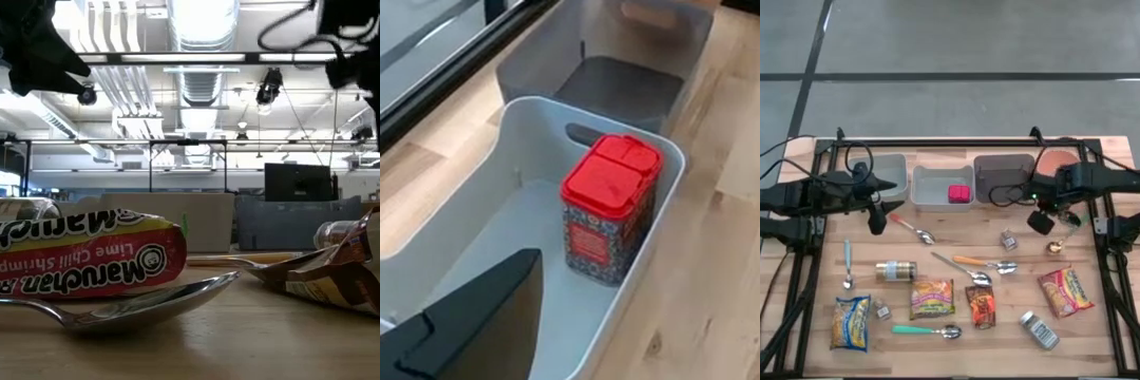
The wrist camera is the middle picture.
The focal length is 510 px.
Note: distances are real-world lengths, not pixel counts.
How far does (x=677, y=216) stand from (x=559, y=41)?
0.21 meters

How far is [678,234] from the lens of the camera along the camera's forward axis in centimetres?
39.7

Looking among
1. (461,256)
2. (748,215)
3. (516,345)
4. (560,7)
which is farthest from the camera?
(560,7)

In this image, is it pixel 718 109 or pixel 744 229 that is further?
pixel 718 109

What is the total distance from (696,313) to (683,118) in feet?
0.69

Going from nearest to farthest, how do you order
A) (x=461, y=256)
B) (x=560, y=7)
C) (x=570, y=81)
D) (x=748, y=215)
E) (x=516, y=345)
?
(x=516, y=345), (x=461, y=256), (x=748, y=215), (x=560, y=7), (x=570, y=81)

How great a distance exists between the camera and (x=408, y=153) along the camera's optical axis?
18.10 inches

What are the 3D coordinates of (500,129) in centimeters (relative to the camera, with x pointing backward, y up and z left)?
(-38.2, 4.4, 5.0)

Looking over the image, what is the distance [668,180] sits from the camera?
34.0 centimetres

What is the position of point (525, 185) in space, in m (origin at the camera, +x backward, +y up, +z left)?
(-0.425, 0.004, 0.035)

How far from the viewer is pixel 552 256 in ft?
1.25

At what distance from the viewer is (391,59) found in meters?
2.17

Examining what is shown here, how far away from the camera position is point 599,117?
0.36 metres

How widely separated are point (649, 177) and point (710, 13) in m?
0.25

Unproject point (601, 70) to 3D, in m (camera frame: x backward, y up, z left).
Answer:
(-0.538, 0.127, -0.034)

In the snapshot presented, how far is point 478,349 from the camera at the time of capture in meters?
0.07

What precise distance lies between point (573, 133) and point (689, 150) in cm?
13.5

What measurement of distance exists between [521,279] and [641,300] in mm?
281

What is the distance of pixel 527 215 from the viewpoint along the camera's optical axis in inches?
16.01

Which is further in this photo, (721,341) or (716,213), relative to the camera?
(716,213)

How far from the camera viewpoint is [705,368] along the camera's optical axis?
1.063 ft

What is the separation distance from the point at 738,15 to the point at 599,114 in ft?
1.23
